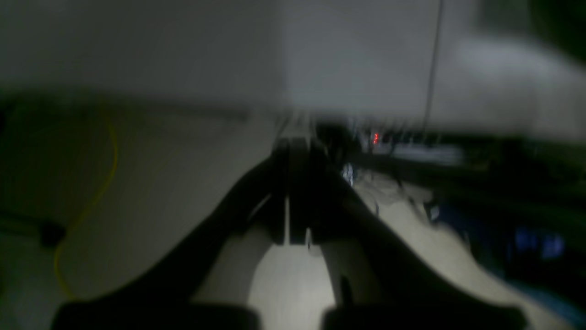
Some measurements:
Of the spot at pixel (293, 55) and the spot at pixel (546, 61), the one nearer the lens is the spot at pixel (293, 55).
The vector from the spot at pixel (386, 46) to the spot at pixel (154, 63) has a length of 14.6 centimetres.
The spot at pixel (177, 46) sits 14.6 centimetres from the camera.
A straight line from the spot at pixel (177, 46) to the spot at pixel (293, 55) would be 6.9 centimetres long.
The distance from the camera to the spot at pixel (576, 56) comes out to 19.1 centimetres.
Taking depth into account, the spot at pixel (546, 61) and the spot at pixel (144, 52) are 28.3 centimetres apart.
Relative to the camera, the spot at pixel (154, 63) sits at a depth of 14.6 centimetres.
